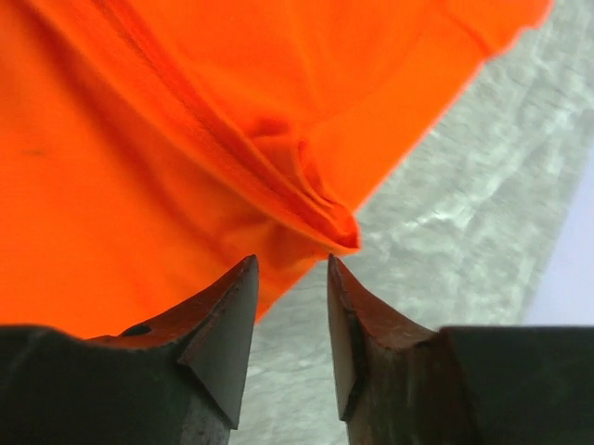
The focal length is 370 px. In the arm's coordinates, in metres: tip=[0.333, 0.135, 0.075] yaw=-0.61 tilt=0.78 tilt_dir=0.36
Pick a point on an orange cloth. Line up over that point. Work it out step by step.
Orange cloth: at (184, 138)
Where the gripper would land: (254, 238)
Error right in the picture ≈ -0.031 m
Error up in the picture ≈ 0.050 m
Picture right, in the arm's axes = (cos(yaw), sin(yaw)) = (cos(-0.61), sin(-0.61)) = (0.820, -0.573)
Picture up, in the arm's axes = (-sin(yaw), cos(yaw)) = (0.573, 0.820)
Move = error right × picture right + error up × picture up = -0.031 × (0.820, -0.573) + 0.050 × (0.573, 0.820) = (0.003, 0.059) m
Target = tip + move = (0.333, 0.135) + (0.003, 0.059) = (0.336, 0.194) m
Distance to move = √(0.003² + 0.059²) = 0.059 m
Lined up before the move (within 0.02 m)? 0.059 ≥ 0.02, so no
